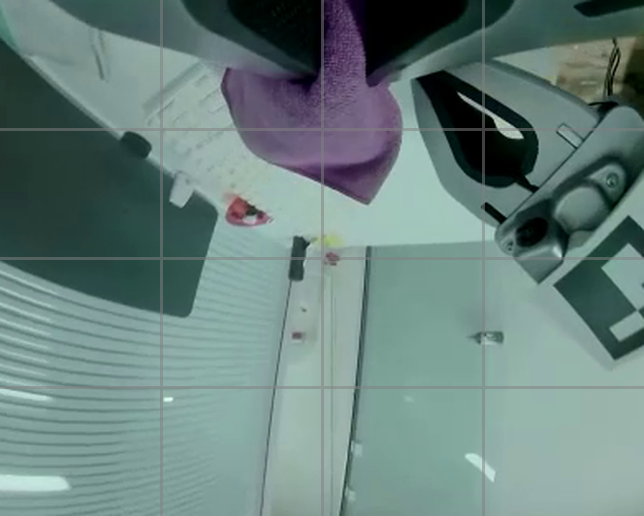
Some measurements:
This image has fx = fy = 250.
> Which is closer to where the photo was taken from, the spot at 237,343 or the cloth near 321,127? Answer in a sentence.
It looks like the cloth near 321,127 is nearer.
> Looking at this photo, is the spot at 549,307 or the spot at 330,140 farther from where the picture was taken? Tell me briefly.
The spot at 549,307.
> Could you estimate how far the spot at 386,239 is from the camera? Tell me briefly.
Somewhere near 61.2 cm.
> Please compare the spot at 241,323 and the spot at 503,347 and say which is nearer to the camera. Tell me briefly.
The spot at 241,323.
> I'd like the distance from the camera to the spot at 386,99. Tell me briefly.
Approximately 10.5 cm.
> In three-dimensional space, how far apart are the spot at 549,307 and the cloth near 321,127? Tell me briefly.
Around 189.9 cm, point to point.
